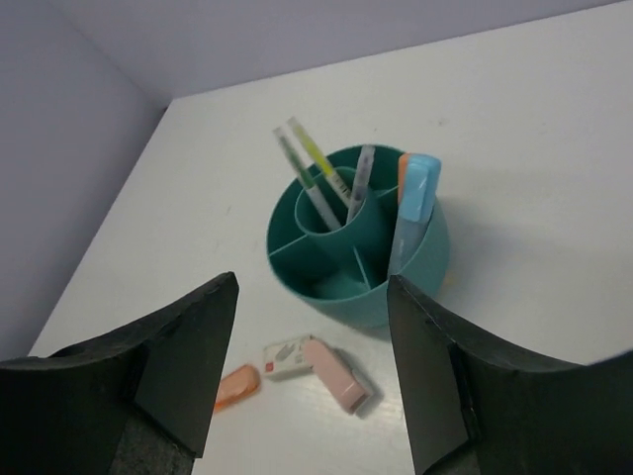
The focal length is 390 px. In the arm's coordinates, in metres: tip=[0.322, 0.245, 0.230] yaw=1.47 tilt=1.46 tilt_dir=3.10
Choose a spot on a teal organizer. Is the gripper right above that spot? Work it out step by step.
Teal organizer: pixel (352, 277)
Going straight down, the gripper lands at: (441, 388)
Offset right in the image: about -0.058 m
Offset up in the image: about 0.095 m
Image right, in the arm's axes = (cos(yaw), sin(yaw)) = (cos(1.47), sin(1.47)) = (0.101, 0.995)
Image up, in the arm's axes = (-sin(yaw), cos(yaw)) = (-0.995, 0.101)
Move = offset right * image right + offset up * image up = -0.058 * (0.101, 0.995) + 0.095 * (-0.995, 0.101) = (-0.100, -0.048) m
Target = tip + move = (0.322, 0.245) + (-0.100, -0.048) = (0.222, 0.197) m
Distance to move = sqrt((-0.100)^2 + (-0.048)^2) = 0.111 m
Lined up (within 0.02 m)? 0.111 >= 0.02, so no
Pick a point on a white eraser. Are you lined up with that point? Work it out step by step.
White eraser: pixel (284, 360)
Going straight down, the gripper lands at: (441, 388)
Offset right in the image: about -0.139 m
Offset up in the image: about 0.034 m
Image right, in the arm's axes = (cos(yaw), sin(yaw)) = (cos(1.47), sin(1.47)) = (0.101, 0.995)
Image up, in the arm's axes = (-sin(yaw), cos(yaw)) = (-0.995, 0.101)
Move = offset right * image right + offset up * image up = -0.139 * (0.101, 0.995) + 0.034 * (-0.995, 0.101) = (-0.048, -0.135) m
Target = tip + move = (0.322, 0.245) + (-0.048, -0.135) = (0.274, 0.110) m
Distance to move = sqrt((-0.048)^2 + (-0.135)^2) = 0.143 m
Lined up (within 0.02 m)? 0.143 >= 0.02, so no
